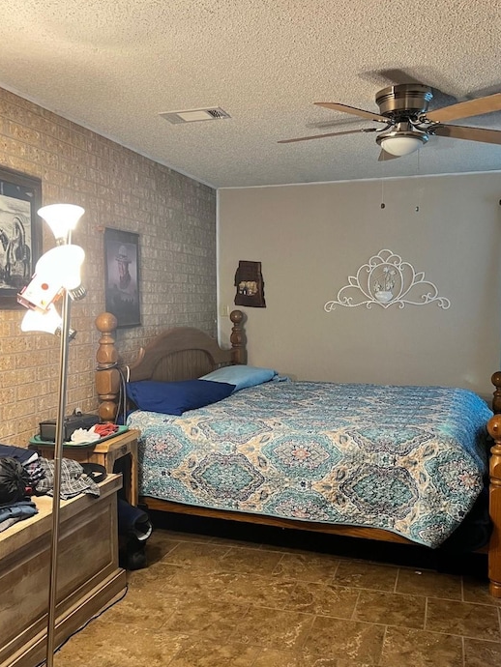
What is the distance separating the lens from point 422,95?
2884 millimetres

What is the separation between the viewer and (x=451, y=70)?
8.89 ft

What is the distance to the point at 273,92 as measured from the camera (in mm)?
3023

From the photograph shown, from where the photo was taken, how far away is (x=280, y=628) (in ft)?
8.31

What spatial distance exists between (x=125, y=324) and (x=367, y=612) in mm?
2307

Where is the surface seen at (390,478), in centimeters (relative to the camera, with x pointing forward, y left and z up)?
(298, -69, -72)

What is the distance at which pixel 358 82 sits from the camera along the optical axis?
2.90 meters

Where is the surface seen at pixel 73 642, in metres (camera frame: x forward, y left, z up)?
(2.44, 0.71, -1.24)

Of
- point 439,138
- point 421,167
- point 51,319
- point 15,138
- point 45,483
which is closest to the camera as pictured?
point 51,319

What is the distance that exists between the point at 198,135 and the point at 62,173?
2.93 ft

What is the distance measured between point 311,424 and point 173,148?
2.09 meters

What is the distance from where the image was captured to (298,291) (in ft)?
17.7

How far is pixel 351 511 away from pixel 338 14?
2203 millimetres

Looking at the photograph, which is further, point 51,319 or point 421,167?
point 421,167

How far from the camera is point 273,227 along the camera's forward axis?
5.45 metres

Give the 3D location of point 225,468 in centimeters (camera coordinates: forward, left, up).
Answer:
(328, 13, -73)

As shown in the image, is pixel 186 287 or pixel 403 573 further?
pixel 186 287

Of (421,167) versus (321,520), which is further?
(421,167)

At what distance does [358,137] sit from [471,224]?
1.57 metres

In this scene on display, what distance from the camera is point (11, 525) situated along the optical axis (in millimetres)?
2186

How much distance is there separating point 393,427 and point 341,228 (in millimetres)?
2513

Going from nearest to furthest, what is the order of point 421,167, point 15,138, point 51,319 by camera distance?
point 51,319 < point 15,138 < point 421,167

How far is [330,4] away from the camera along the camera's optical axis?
2139mm
